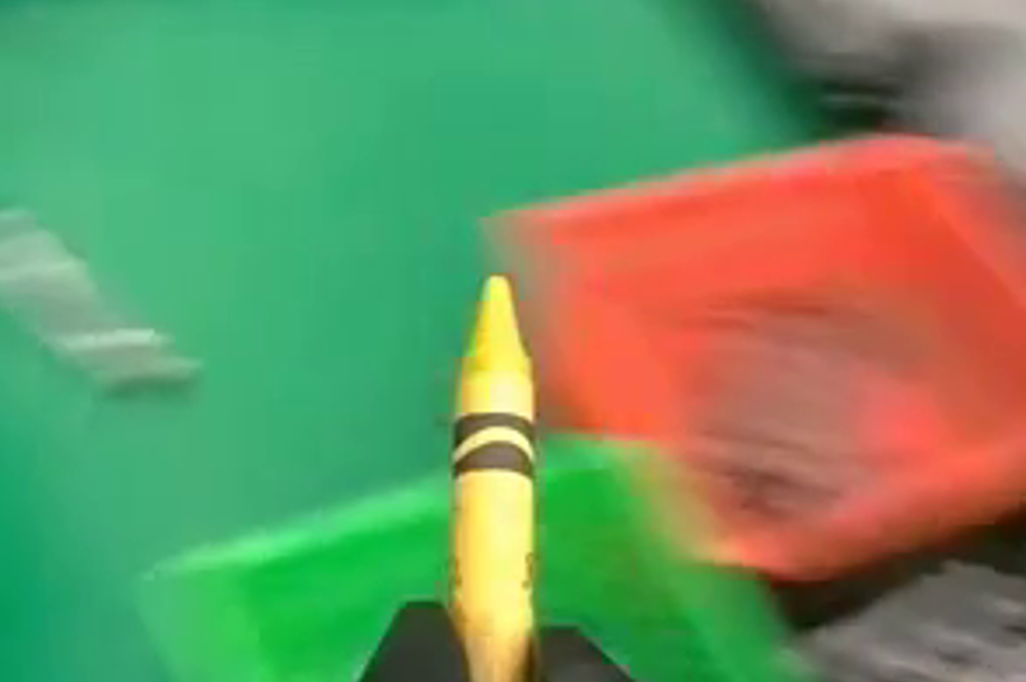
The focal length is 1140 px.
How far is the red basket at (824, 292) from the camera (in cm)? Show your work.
Actual size ~ 12.4 cm
Opposite edges: (790, 159), (907, 548)
Apparent size = sqrt((907 - 790)**2 + (548 - 159)**2) = 406 px
Distance from the camera = focal length * actual size / apparent size = 1140 * 12.4 / 406 = 34.8 cm
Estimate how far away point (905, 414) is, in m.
0.37
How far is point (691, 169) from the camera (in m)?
0.41
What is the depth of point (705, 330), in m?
0.37
